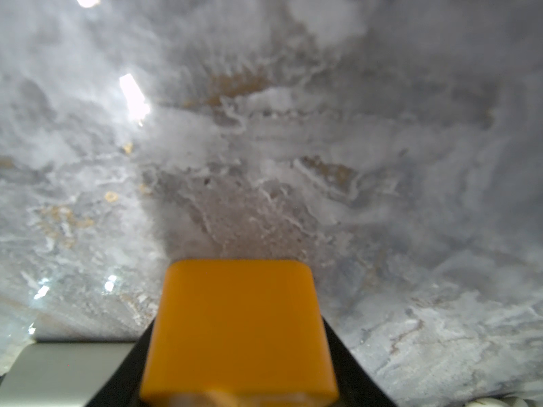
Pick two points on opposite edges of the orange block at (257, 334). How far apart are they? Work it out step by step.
Real span ≈ 4.5 cm
Opposite edges: (151, 334), (325, 334)
Span in the image = 325 - 151 = 174 px
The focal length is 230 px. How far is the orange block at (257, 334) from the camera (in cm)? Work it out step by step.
Depth = focal length × real span / span in the image = 230 × 4.5 / 174 = 5.9 cm
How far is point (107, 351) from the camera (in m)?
0.108
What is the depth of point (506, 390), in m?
0.152
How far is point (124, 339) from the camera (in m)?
0.106
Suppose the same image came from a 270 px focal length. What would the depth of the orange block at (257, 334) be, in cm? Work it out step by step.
Depth = focal length × real span / span in the image = 270 × 4.5 / 174 = 7.0 cm
